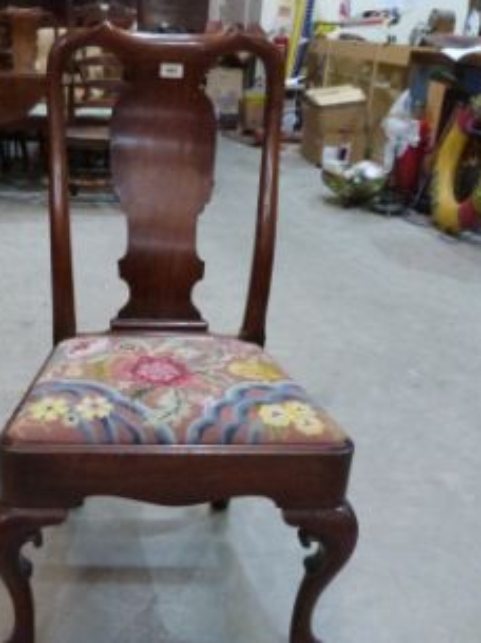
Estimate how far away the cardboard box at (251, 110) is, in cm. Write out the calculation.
Opposite edges: (253, 89), (251, 130)
Real size: about 37.6 cm
Size in the image = sqrt((253 - 251)^2 + (130 - 89)^2) = 41 px
Focal length: about 730 px
Depth = focal length * real size / size in the image = 730 * 37.6 / 41 = 669.5 cm
